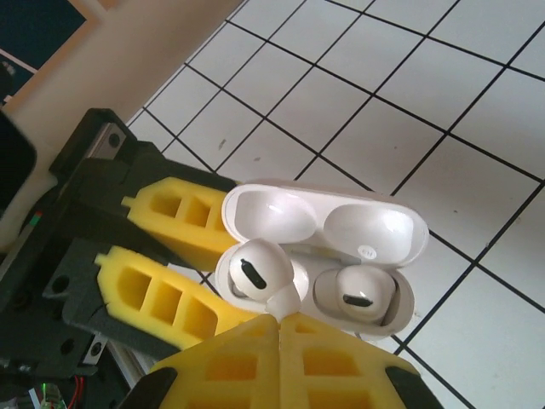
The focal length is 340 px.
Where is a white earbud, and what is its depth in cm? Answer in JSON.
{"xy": [360, 291], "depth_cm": 9.0}
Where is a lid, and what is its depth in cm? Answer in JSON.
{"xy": [366, 226], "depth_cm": 9.7}
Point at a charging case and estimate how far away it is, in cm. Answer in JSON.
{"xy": [328, 229], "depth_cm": 9.9}
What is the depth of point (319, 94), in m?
0.436
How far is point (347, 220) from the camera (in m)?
0.098
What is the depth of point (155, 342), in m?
0.098
